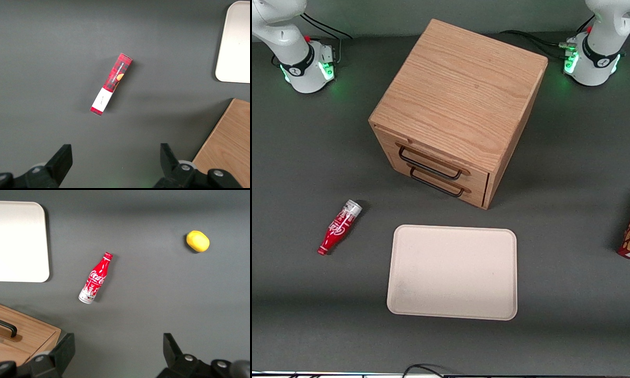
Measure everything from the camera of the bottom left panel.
Input: Before I do anything, I need to know how wide the bottle located at 95,279 is. Tell me briefly.
Output: Looks like 53 mm.
Input: What's the distance from my viewpoint to the bottle located at 95,279? Tell me briefly.
Output: It's 494 mm away.
Input: Actual length of the bottle located at 95,279, please. Tell me briefly.
Output: My estimate is 190 mm.
